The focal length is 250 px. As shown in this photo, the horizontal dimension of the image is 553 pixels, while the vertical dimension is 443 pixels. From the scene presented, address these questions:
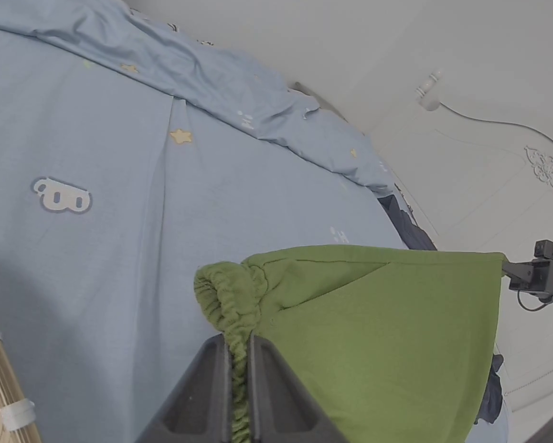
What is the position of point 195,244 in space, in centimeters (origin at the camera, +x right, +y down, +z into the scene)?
(-7.5, 2.2, 22.3)

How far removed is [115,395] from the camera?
0.356ft

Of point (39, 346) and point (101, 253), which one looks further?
point (101, 253)

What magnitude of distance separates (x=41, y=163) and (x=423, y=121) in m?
1.41

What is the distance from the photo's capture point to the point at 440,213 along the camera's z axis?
97.8 cm

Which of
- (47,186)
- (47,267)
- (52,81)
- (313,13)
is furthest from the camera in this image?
(313,13)

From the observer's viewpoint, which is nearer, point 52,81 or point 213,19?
point 52,81

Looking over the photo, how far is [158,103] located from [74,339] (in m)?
0.34

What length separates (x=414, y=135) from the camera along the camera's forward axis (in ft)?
3.71

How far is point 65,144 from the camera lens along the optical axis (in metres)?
0.18

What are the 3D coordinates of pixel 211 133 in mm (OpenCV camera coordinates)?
(-102, -142, 374)

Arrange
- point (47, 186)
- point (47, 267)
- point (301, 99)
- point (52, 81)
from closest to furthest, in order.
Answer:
point (47, 267) < point (47, 186) < point (52, 81) < point (301, 99)

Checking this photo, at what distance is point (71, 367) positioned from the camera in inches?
4.00

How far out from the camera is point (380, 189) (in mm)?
786

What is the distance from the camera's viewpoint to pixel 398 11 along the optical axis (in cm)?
120.8

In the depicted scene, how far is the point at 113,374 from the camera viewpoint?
0.12 meters

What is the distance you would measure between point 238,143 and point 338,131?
412mm

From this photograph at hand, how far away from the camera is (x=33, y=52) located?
20.6 cm

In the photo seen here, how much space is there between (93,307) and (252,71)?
63.0 centimetres

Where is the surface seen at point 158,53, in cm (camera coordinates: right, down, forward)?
(-20.1, -29.9, 35.0)

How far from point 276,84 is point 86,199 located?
23.37 inches

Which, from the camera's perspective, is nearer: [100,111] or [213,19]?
[100,111]

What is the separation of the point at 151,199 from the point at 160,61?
0.31 metres
